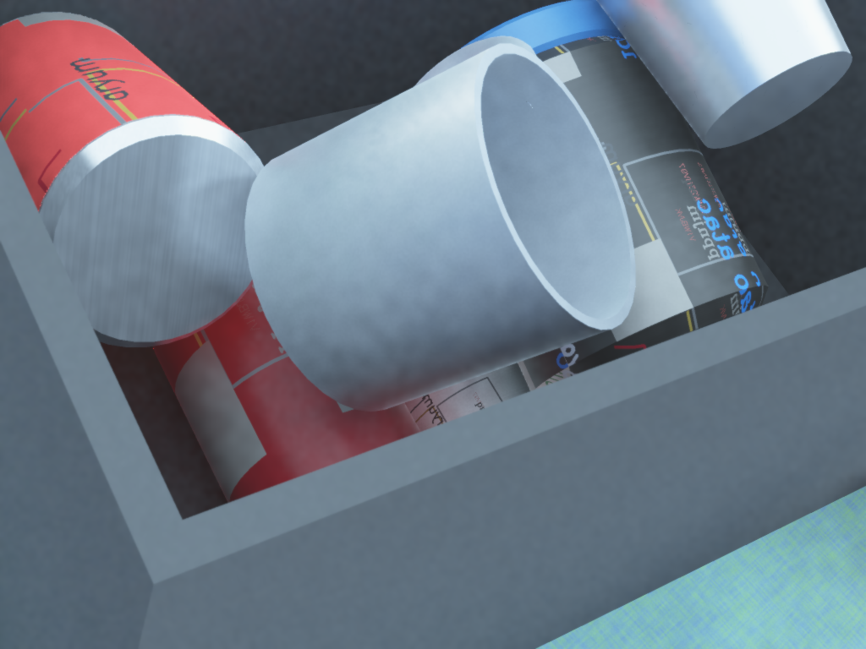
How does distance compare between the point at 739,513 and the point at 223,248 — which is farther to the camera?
the point at 739,513

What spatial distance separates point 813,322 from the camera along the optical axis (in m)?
0.267

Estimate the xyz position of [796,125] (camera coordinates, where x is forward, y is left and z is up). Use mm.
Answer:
(547, -159, 87)

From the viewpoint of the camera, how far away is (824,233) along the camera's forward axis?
0.550 meters

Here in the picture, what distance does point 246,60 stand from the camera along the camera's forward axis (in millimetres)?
505

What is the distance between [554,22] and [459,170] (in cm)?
12.1

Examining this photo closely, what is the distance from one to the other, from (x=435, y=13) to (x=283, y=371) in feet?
0.690

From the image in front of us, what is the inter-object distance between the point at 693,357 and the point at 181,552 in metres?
0.111

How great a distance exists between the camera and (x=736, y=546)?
0.487 meters

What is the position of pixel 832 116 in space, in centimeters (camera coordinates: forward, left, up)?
(52.9, -16.9, 8.8)

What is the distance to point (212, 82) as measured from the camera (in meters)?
0.506

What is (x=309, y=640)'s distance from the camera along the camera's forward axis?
274mm

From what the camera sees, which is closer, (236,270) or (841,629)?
(236,270)

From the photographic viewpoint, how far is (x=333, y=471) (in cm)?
21.5

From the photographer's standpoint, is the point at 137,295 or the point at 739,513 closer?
the point at 137,295

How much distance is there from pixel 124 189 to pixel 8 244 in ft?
0.417

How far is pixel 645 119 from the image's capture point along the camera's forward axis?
408mm
